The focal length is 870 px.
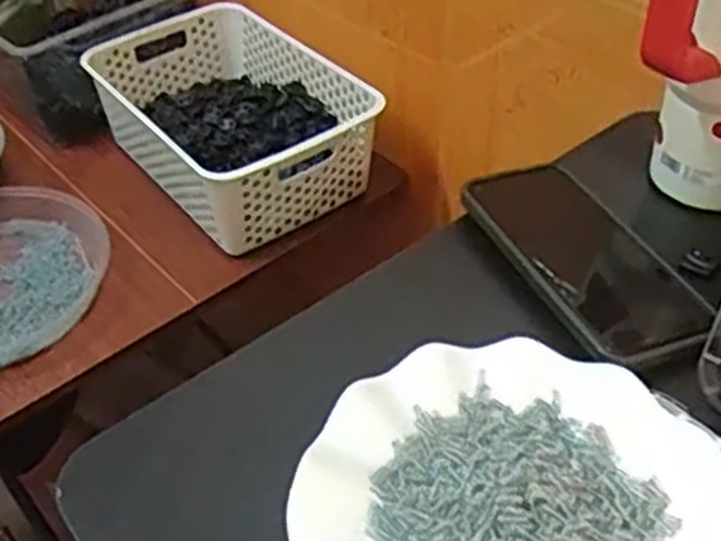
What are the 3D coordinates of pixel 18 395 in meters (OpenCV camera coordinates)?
(-0.298, 0.110, 0.748)

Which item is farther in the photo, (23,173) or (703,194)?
(23,173)

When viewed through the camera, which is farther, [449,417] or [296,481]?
[449,417]

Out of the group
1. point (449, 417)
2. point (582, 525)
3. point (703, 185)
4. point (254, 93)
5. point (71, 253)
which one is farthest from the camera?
point (254, 93)

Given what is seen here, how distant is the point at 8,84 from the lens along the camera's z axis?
1080 millimetres

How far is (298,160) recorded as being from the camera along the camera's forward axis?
814mm

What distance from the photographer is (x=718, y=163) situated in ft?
1.79

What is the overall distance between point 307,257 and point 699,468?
1.845ft

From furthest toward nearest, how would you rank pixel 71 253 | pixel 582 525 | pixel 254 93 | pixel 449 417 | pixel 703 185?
pixel 254 93
pixel 71 253
pixel 703 185
pixel 449 417
pixel 582 525

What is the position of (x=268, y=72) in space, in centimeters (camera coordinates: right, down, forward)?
(-11.4, -24.3, 105.5)

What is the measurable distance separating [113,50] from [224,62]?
0.475 ft

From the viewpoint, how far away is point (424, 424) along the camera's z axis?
0.44m

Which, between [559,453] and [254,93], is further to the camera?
[254,93]

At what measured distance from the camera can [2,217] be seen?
0.91m

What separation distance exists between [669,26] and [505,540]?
27.5 cm

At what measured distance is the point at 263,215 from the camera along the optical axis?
0.84 meters

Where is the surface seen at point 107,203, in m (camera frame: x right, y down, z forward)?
(-0.269, -0.071, 0.907)

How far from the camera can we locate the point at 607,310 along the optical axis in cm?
63.9

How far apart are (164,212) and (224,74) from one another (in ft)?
0.84

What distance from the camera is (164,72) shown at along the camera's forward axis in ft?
3.36

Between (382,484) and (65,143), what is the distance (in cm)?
73.3

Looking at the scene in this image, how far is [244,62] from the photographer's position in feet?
3.44

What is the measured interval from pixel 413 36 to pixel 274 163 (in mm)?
195
